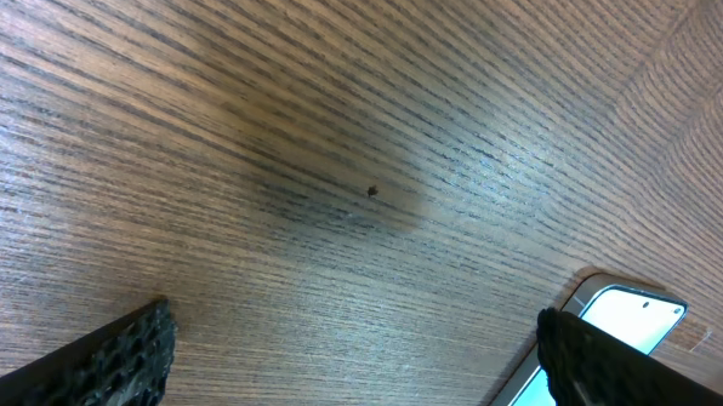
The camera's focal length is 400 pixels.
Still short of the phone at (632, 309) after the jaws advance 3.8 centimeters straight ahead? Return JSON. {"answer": true}
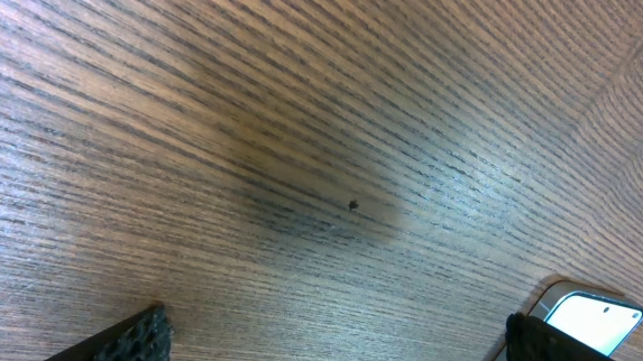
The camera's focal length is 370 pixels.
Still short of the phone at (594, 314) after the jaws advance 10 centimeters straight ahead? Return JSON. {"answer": false}
